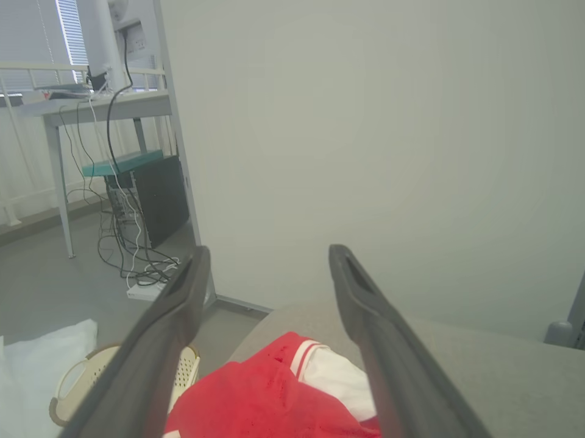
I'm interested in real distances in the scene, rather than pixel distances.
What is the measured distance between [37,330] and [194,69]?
109.6cm

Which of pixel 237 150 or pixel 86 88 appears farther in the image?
pixel 86 88

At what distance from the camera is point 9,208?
6.097 feet

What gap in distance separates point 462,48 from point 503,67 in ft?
0.245

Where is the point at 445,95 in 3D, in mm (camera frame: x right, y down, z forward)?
(284, -231, 581)

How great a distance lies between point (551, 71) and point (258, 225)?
69.5 centimetres

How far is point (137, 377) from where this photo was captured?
55mm

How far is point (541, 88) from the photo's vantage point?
0.519 metres

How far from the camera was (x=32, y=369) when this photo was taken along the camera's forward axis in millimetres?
801

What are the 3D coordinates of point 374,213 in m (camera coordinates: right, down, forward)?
(0.189, -0.011, 0.715)

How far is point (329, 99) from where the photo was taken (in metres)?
0.669

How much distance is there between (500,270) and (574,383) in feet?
1.100

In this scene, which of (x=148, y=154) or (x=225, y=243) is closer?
(x=225, y=243)

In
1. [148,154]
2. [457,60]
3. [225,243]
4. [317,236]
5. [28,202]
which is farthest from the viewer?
[28,202]

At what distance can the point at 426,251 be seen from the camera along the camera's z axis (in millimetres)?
694

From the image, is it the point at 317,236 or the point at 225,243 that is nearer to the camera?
the point at 317,236

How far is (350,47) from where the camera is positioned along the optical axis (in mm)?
618

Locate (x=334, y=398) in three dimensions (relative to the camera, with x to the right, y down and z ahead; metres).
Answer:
(0.040, 0.174, 0.280)

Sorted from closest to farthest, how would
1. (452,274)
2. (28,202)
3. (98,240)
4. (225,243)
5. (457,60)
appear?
(457,60), (452,274), (225,243), (98,240), (28,202)

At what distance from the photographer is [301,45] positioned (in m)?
0.654

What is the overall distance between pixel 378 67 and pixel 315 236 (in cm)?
41.2

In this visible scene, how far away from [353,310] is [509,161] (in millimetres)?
636

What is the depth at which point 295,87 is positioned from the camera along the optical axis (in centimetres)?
69.0
